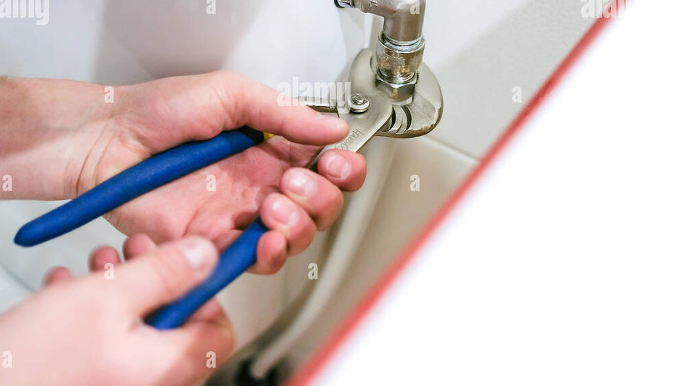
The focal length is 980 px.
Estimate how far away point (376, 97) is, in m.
0.466
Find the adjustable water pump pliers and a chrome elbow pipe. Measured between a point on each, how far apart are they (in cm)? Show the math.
Adjustable water pump pliers: pixel (364, 111), depth ≈ 45.8 cm
Chrome elbow pipe: pixel (393, 13), depth ≈ 44.4 cm
Difference across the image ≈ 4.7 cm
Depth difference = 45.8 - 44.4 = 1.4 cm
Straight-line distance = sqrt(difference across the image^2 + depth difference^2) = sqrt(4.7^2 + 1.4^2) = 4.9 cm
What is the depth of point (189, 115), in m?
0.445
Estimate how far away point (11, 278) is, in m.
0.564
